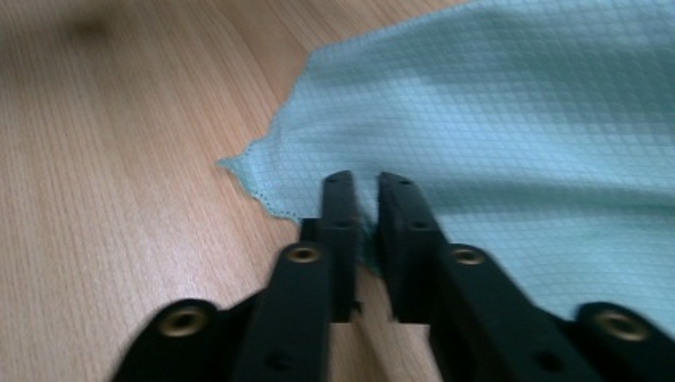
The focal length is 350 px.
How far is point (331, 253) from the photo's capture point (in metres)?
0.07

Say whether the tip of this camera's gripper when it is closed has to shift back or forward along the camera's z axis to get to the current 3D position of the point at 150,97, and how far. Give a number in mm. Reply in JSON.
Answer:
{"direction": "forward", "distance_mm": 25}

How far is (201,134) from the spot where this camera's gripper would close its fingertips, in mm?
68

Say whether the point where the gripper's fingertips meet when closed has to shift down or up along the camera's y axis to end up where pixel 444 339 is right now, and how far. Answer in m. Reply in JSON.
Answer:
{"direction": "down", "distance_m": 0.022}

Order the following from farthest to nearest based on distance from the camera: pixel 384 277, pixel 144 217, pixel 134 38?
pixel 134 38 > pixel 144 217 > pixel 384 277

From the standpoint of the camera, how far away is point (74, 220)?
0.11 metres

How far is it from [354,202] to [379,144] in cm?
2.9

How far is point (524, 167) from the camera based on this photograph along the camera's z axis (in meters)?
0.10

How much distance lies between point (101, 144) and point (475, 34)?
5.23 inches

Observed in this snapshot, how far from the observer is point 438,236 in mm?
73

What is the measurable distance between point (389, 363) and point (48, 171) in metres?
0.13

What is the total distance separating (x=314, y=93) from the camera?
0.12m

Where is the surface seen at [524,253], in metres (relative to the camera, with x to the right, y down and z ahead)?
(0.052, 0.017, 0.095)

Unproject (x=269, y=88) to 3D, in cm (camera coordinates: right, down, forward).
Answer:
(-2.7, -4.1, 14.0)

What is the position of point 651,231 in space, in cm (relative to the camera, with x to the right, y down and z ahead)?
(8.7, 1.1, 9.5)

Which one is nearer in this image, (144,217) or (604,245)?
(604,245)

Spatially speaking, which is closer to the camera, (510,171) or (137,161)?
(510,171)

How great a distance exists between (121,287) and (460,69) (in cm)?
12.2

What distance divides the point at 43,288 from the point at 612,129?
0.17m

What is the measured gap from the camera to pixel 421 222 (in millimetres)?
75

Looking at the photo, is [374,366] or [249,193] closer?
[374,366]

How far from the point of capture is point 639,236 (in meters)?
0.10

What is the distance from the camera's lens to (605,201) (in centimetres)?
9.7

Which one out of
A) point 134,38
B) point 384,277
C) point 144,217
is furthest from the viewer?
point 134,38

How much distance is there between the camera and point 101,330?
9.9 centimetres

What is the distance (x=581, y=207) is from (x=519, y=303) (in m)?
0.06

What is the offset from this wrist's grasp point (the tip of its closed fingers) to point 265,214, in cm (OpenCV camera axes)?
(-3.3, 0.1, 0.3)
